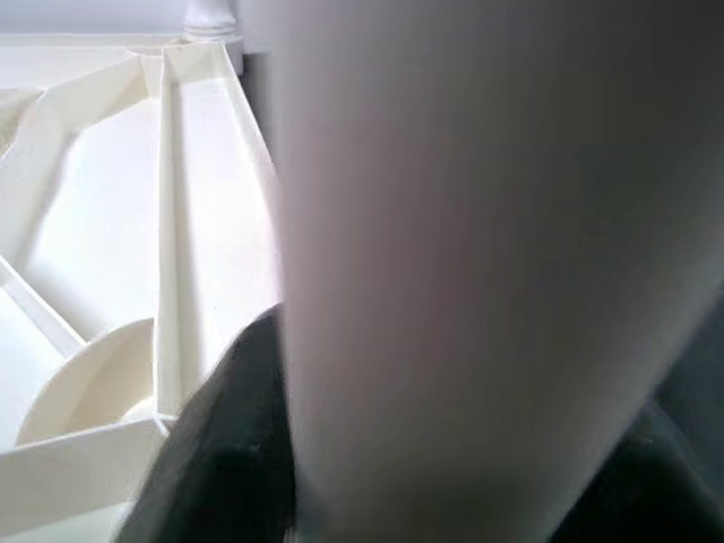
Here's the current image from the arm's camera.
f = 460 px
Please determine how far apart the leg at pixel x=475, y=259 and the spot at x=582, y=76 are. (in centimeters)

2.1

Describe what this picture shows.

A blurred, pale tapering object fills much of the view between dark gripper fingers, with a white ribbed structure behind it on the left.

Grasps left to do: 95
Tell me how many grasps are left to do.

There are 95 grasps left to do.

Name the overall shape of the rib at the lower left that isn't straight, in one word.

Curved

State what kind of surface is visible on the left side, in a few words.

A white, ribbed surface

